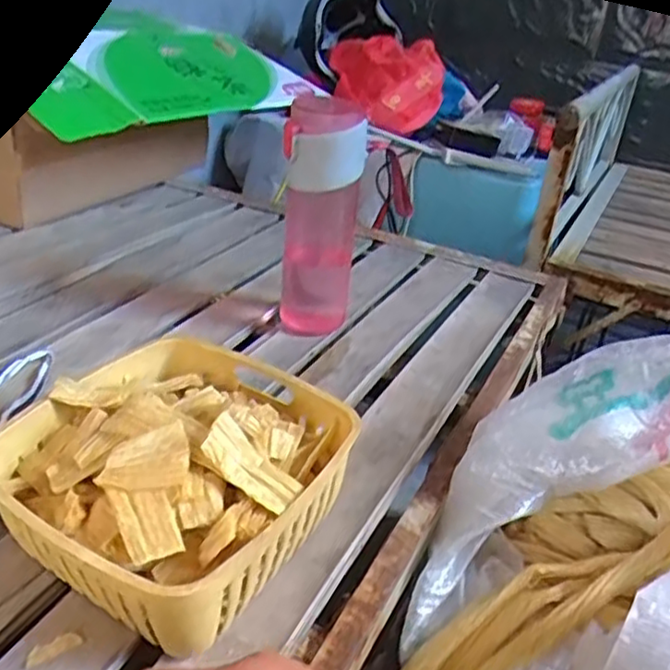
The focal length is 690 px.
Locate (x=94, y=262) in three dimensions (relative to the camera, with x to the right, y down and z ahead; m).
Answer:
(-0.276, -0.083, 0.787)

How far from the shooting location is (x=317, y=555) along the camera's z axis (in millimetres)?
451

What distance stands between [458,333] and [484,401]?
10.7cm

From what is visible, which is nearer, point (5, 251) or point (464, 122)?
point (5, 251)

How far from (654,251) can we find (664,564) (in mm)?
760

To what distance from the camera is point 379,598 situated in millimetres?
434

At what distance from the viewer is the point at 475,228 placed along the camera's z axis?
1352mm

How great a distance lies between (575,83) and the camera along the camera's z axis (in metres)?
1.409

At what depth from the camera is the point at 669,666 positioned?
1.071ft

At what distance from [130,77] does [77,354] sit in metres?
0.344

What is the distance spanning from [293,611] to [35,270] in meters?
0.504

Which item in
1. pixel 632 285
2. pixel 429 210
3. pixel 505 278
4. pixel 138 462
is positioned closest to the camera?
pixel 138 462

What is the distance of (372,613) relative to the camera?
1.390ft

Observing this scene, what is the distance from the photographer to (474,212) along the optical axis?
1.313m

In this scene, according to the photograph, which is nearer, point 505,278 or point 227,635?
point 227,635

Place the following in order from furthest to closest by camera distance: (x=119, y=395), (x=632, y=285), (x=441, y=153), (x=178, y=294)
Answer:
(x=441, y=153) → (x=632, y=285) → (x=178, y=294) → (x=119, y=395)

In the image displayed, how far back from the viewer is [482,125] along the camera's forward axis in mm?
1361

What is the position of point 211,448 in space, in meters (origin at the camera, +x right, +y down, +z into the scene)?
(-0.069, 0.063, 0.385)

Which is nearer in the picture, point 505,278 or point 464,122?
point 505,278

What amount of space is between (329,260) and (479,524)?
0.303 m

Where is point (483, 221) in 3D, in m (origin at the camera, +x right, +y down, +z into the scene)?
(0.286, -0.218, 1.324)

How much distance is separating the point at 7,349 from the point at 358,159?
36.1cm

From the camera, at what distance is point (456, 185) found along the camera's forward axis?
1283 mm
